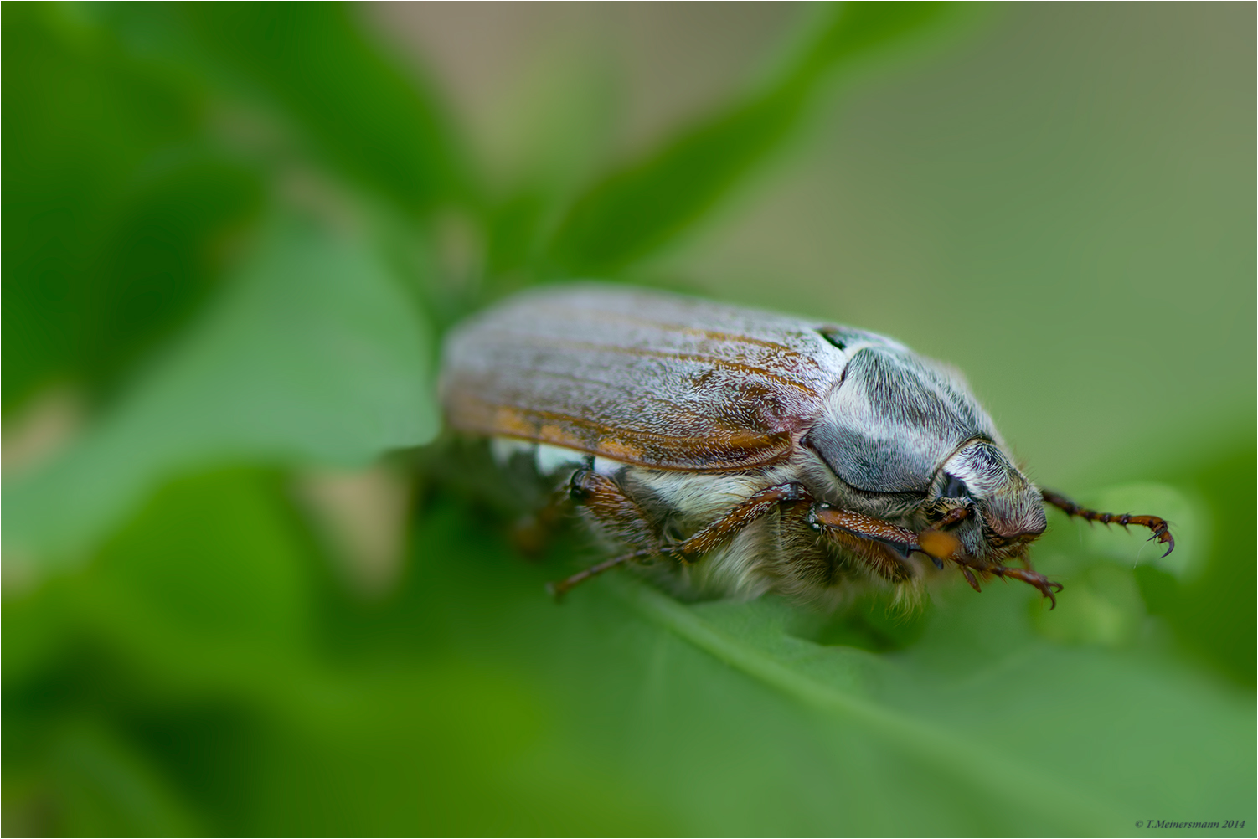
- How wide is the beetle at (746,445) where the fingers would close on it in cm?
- It's about 1.0 cm across.
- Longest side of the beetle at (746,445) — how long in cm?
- I make the beetle at (746,445) about 2.6 cm.
